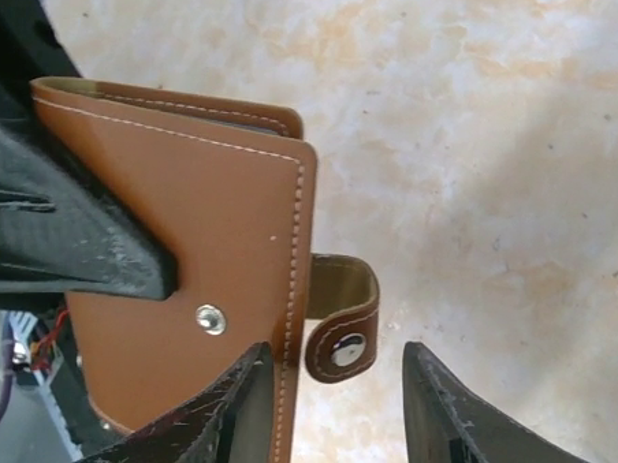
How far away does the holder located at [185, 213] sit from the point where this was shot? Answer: 14.7 cm
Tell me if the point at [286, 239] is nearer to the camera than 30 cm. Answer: Yes
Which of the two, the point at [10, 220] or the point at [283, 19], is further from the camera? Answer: The point at [283, 19]
